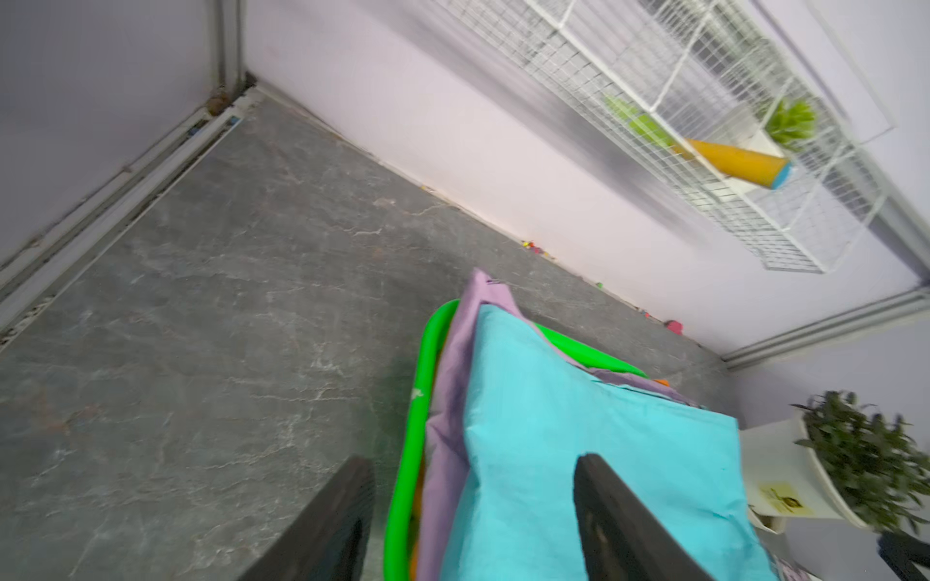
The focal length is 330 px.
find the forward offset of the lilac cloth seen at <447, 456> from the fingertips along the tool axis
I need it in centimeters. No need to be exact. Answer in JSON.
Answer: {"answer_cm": 11}
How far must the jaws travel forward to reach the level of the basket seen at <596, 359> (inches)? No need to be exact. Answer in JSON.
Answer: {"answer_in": 11}
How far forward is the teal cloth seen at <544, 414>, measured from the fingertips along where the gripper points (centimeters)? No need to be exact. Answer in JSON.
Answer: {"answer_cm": 15}
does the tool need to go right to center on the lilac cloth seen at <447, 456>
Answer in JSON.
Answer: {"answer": false}
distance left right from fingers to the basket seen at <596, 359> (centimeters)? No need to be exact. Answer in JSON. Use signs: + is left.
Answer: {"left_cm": -17}
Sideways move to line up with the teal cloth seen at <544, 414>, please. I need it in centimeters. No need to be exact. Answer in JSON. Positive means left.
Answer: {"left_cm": -7}
